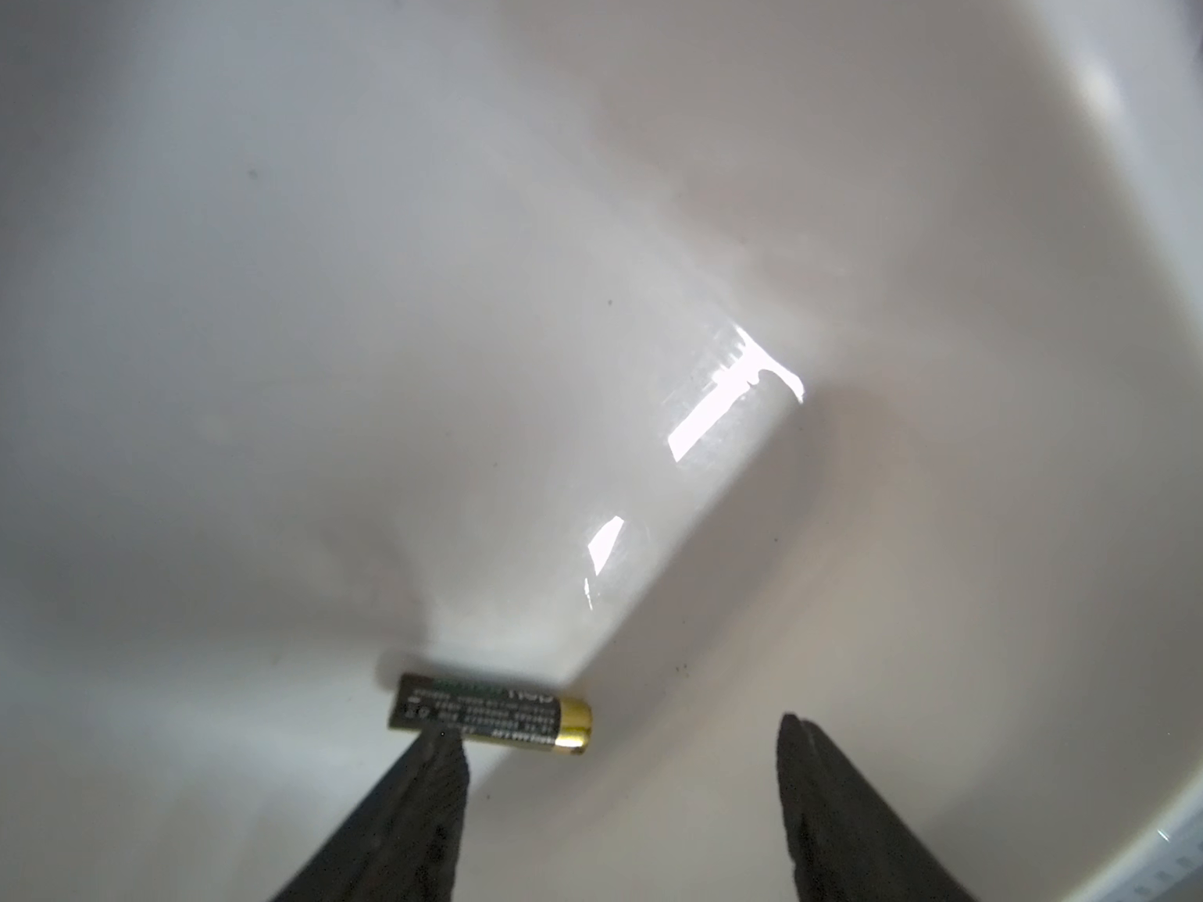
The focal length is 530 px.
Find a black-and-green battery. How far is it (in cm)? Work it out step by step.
Location: (494, 714)
Edge pixels: (396, 699), (591, 727)
Apparent size = √((591 − 396)² + (727 − 699)²) = 197 px
True size ≈ 4.6 cm
Distance = focal length × true size ÷ apparent size = 530 × 4.6 ÷ 197 = 12.4 cm
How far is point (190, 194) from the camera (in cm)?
7.2
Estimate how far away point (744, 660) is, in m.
0.134
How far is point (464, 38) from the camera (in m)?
0.071
